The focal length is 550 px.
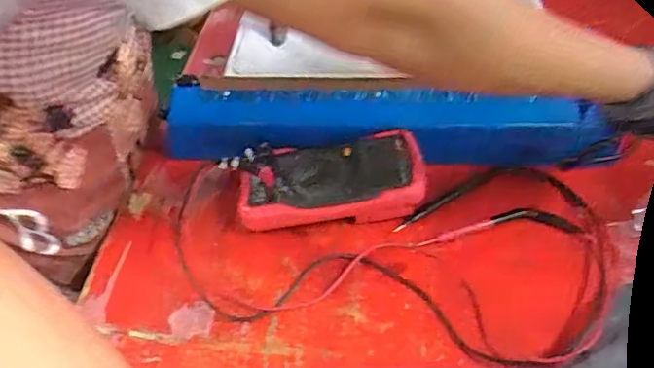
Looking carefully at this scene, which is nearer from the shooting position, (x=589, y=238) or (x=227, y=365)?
(x=227, y=365)

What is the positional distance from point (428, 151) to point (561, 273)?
0.649 ft

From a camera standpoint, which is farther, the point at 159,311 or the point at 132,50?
the point at 132,50

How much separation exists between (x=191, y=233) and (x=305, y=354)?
0.651 feet

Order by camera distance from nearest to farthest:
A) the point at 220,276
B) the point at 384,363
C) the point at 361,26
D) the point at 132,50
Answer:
1. the point at 361,26
2. the point at 384,363
3. the point at 220,276
4. the point at 132,50

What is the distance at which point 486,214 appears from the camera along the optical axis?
0.590 metres

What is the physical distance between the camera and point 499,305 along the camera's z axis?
0.530m

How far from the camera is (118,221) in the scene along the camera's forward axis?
62.3cm

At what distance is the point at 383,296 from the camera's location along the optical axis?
21.08 inches

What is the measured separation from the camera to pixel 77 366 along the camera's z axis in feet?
0.960

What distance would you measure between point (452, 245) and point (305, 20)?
1.046 feet

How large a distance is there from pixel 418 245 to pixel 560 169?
0.667ft

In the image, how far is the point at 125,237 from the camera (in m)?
0.612

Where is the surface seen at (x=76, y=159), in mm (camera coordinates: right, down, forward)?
(-250, -25, 547)

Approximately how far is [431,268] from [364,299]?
0.254ft

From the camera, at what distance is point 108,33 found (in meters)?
0.522

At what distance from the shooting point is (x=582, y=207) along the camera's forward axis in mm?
590

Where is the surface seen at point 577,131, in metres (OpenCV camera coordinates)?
(0.280, -0.058, 0.612)

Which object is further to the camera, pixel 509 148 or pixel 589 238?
pixel 509 148

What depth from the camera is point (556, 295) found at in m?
0.533

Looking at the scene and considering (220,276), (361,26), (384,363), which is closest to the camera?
(361,26)

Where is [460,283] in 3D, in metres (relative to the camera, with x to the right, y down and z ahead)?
(0.133, 0.099, 0.544)

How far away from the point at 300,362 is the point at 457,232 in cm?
21.4
